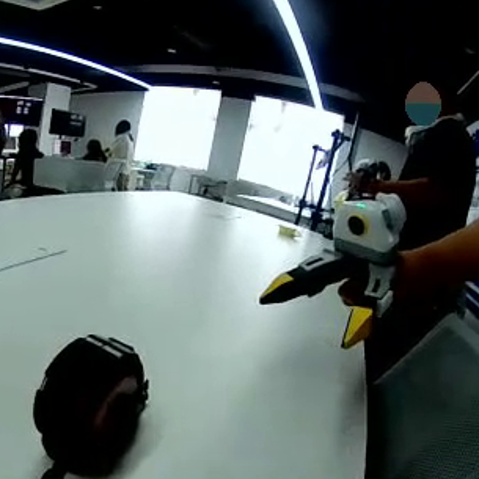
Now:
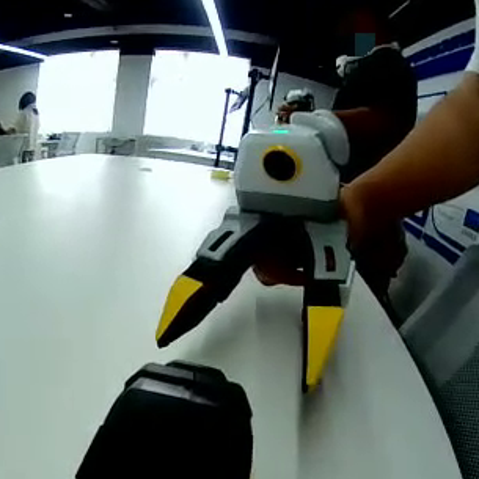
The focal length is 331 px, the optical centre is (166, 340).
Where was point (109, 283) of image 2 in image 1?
[136, 307]
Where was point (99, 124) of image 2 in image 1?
[196, 161]
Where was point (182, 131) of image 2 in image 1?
[272, 181]
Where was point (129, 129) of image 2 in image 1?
[224, 171]
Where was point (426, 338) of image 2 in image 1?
[396, 394]
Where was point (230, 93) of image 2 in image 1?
[317, 150]
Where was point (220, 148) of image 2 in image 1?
[303, 204]
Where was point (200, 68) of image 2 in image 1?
[296, 119]
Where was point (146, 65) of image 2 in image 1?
[246, 109]
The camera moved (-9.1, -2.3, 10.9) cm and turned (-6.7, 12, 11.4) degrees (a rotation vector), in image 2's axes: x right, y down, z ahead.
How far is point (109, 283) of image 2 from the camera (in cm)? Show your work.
Match in image 1: (136, 307)
Lens distortion: small
Corrected for the turn = (136, 307) rotated by (6.7, -12, -11.4) degrees = (52, 279)
Shift in x = 52 − 109 = -57 px
Pixels from centre = 52 − 166 = -114 px
Depth = (focal length × move right − pixels from centre × move ahead) ÷ shift = (331 × (-9.1) − (-114) × 10.9) ÷ (-57) = (-3012.1 − (-1242.6)) ÷ (-57) = -1769.5 ÷ (-57) = 31.0 cm
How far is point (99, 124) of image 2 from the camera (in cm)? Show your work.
Match in image 1: (196, 161)
Lens distortion: too large to triangulate
Depth by eye ≈ 472.0 cm
